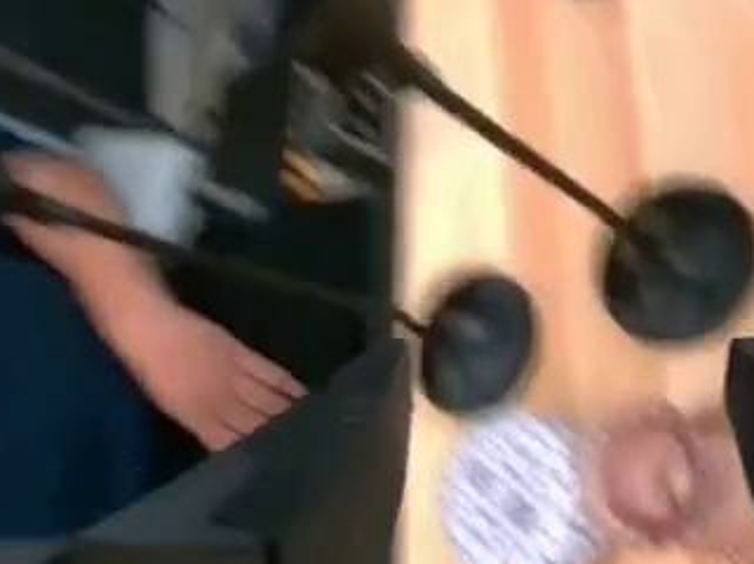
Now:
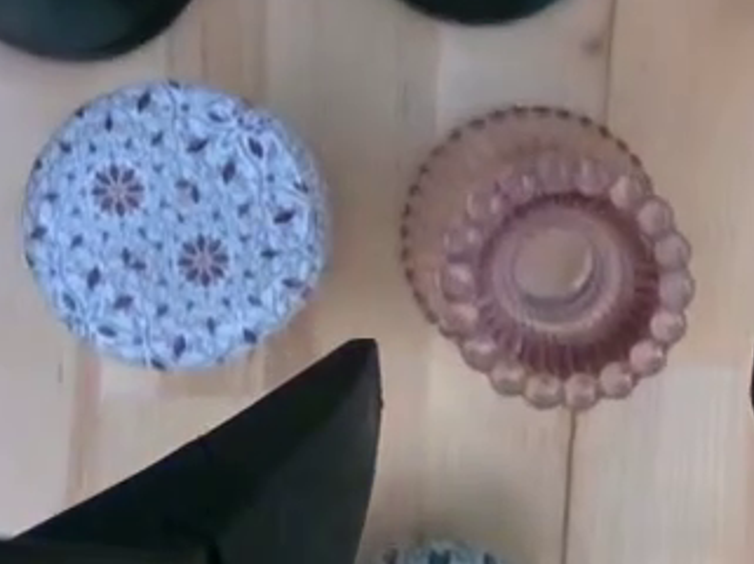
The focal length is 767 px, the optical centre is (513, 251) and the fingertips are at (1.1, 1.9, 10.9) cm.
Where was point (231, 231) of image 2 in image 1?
[535, 495]
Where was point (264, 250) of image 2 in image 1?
[553, 505]
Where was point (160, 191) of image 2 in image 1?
[501, 477]
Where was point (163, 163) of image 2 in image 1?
[504, 461]
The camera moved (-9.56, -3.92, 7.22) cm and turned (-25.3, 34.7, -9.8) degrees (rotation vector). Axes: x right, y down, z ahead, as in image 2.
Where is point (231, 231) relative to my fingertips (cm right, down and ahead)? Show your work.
In image 1: (535, 495)
Lens distortion: small
Without the rotation = (535, 495) rotated by (25.3, -34.7, 9.8) degrees = (-2, 105)
Shift in x = -2 - 231 = -233 px
Pixels from centre = -2 - 513 = -515 px
Depth = (focal length · move right - pixels from centre · move ahead) / shift = (767 · (-9.56) - (-515) · 7.22) / (-233) = (-7332.52 - (-3718.3)) / (-233) = -3614.22 / (-233) = 15.5 cm
Right of the camera = (x - centre x) · depth / focal length = (231 - 513) · 15.5 / 767 = -5.7 cm
Down from the camera = (y - centre y) · depth / focal length = (231 - 251) · 15.5 / 767 = -0.4 cm
From the fingertips = (right, down, depth) - fingertips = (-5.7, -0.4, 15.5) - (1.1, 1.9, 10.9) = (-6.8, -2.3, 4.6) cm
Between the fingers? no
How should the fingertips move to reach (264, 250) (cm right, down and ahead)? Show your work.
In image 1: (553, 505)
Lens distortion: small
Without the rotation = (553, 505) rotated by (25.3, -34.7, 9.8) degrees = (22, 119)
Shift in x = 22 - 264 = -242 px
Pixels from centre = 22 - 513 = -491 px
Depth = (focal length · move right - pixels from centre · move ahead) / shift = (767 · (-9.56) - (-491) · 7.22) / (-242) = (-7332.52 - (-3545.02)) / (-242) = -3787.5 / (-242) = 15.7 cm
Right of the camera = (x - centre x) · depth / focal length = (264 - 513) · 15.7 / 767 = -5.1 cm
Down from the camera = (y - centre y) · depth / focal length = (250 - 251) · 15.7 / 767 = 0.0 cm
From the fingertips = (right, down, depth) - fingertips = (-5.1, 0.0, 15.7) - (1.1, 1.9, 10.9) = (-6.2, -1.9, 4.8) cm
Between the fingers? no
